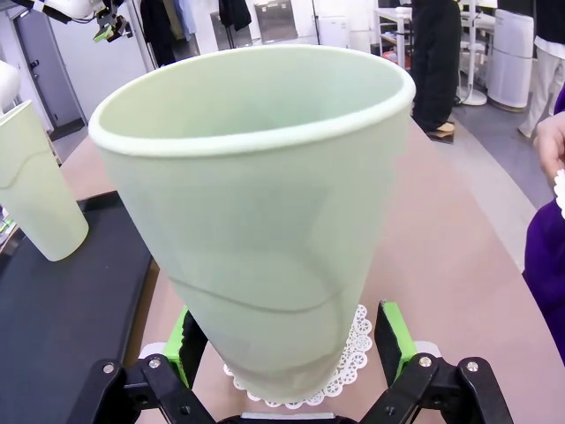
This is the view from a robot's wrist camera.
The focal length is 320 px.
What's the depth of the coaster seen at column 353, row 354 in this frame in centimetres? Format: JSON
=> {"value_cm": 17.7}
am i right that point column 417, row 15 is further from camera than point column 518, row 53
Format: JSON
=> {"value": false}
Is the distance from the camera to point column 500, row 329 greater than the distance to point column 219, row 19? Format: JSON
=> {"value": false}
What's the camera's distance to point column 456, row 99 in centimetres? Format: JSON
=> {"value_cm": 222.6}
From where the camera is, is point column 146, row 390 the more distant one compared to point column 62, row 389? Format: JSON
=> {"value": false}
